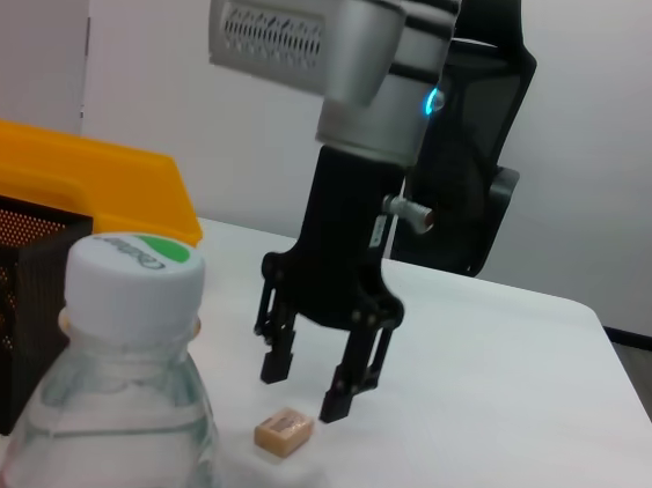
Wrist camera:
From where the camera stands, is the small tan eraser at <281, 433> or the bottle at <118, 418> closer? the bottle
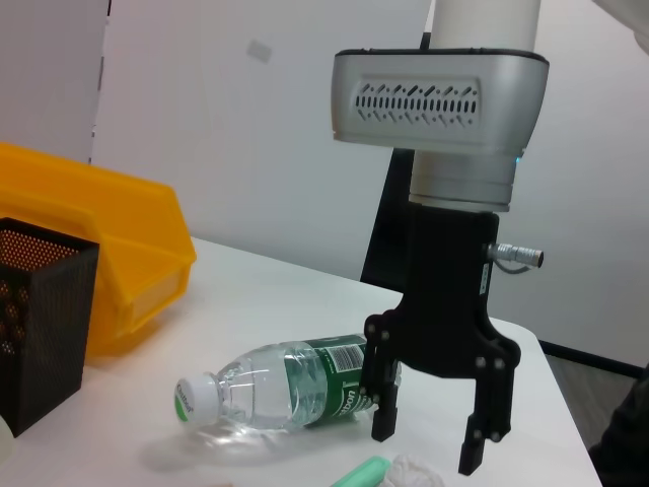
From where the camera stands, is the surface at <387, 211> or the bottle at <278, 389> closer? the bottle at <278, 389>
